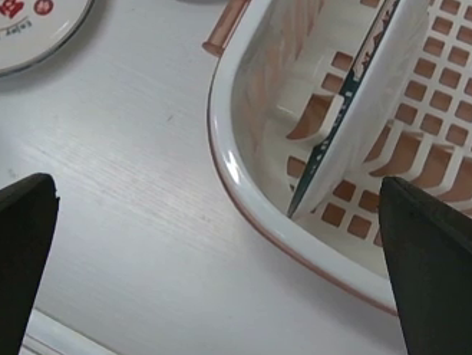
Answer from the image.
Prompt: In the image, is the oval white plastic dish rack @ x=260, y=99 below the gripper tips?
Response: no

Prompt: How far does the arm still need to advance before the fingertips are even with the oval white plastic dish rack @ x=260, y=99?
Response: 174 millimeters

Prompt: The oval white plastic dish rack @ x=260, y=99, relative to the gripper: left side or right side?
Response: right

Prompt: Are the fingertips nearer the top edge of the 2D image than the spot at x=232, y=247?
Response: yes

